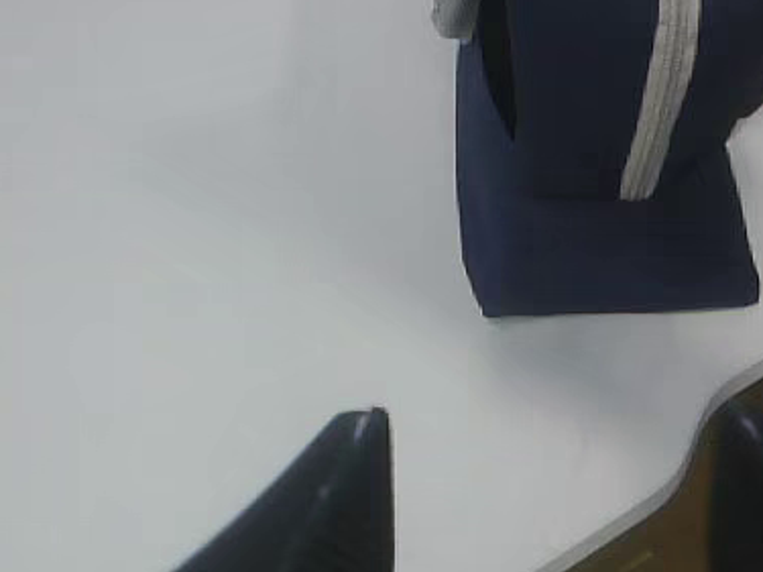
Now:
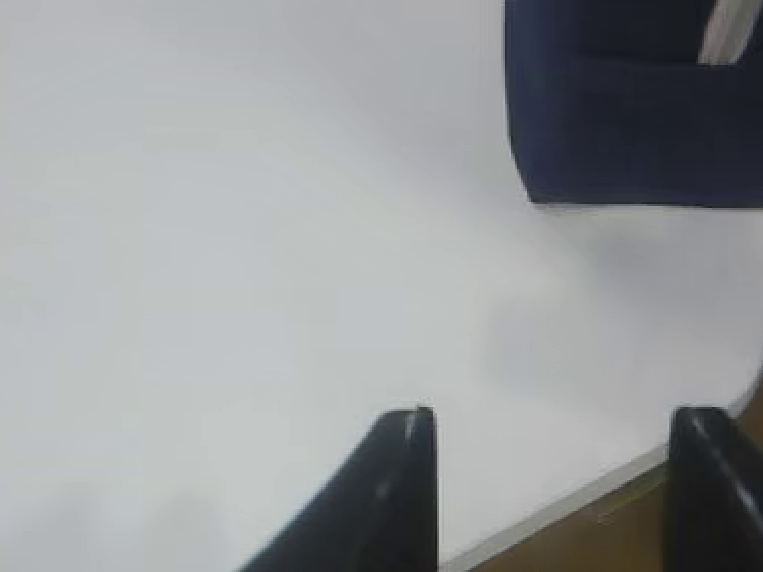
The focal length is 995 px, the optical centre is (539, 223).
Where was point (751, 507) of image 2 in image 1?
on the gripper
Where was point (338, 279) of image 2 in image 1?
[321, 395]
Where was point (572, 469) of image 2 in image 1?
[531, 549]
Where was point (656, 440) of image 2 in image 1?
[601, 520]
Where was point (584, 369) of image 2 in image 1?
[537, 461]
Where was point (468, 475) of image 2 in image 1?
[442, 560]
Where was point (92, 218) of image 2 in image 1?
[100, 353]
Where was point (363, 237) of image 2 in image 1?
[340, 355]
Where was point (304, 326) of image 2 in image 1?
[293, 438]
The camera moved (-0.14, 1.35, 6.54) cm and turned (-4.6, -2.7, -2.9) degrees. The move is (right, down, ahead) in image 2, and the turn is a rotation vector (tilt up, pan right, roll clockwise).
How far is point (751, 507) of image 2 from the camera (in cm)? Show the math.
In image 1: it moves with the camera, so can't triangulate
Estimated depth ≈ 9.2 cm
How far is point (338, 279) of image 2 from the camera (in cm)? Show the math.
In image 1: (321, 395)
Lens distortion: small
Without the rotation = (321, 395) rotated by (4.6, 2.7, 2.9) degrees = (365, 303)
Disparity in x = 365 - 338 = 27 px
Pixels from centre = 365 - 539 = -174 px
Depth = (focal length · move right - pixels from centre · move ahead) / disparity = (995 · (-0.14) - (-174) · 6.54) / 27 = (-139.3 - (-1137.96)) / 27 = 998.66 / 27 = 37.0 cm
